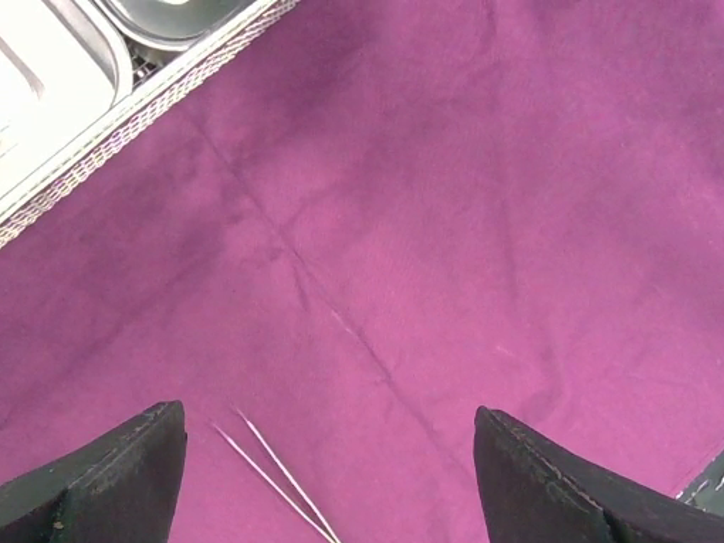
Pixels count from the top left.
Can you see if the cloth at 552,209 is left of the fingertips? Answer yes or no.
no
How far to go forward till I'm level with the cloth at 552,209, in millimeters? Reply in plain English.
Along the tool axis, the cloth at 552,209 sits beyond the tool tip by 201 millimeters.
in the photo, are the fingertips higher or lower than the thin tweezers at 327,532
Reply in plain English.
In the photo, the fingertips appear higher than the thin tweezers at 327,532.
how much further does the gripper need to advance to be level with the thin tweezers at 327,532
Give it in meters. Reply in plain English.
The gripper's remaining advance to be level with the thin tweezers at 327,532 is 0.051 meters.
